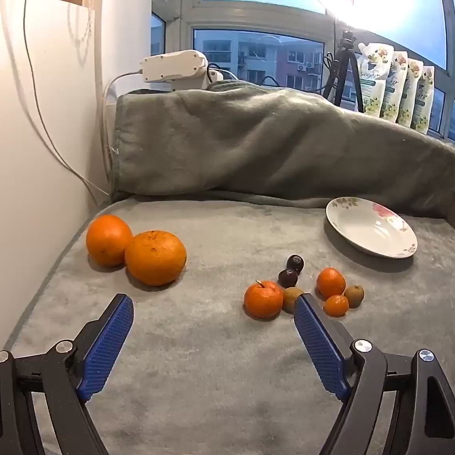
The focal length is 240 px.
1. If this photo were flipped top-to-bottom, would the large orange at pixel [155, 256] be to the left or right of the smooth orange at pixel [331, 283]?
left
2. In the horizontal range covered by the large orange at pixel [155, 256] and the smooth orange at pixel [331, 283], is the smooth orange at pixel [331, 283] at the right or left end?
right
